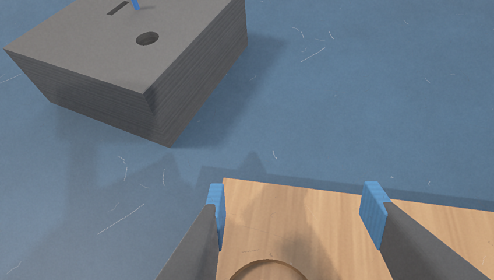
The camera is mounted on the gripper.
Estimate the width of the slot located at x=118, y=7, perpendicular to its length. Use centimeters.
0.6 centimetres
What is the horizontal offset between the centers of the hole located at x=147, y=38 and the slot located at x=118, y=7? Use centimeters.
5.8 centimetres
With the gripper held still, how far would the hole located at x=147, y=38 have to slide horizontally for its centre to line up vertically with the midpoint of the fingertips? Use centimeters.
16.1 centimetres
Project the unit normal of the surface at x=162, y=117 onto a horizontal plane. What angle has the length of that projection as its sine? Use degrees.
90 deg
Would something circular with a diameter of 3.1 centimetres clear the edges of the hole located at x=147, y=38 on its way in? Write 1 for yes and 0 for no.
0
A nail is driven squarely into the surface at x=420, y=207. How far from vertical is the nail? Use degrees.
0 deg
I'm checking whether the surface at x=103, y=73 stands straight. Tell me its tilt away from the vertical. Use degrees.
90 deg
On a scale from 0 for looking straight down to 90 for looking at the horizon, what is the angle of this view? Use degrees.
37 deg
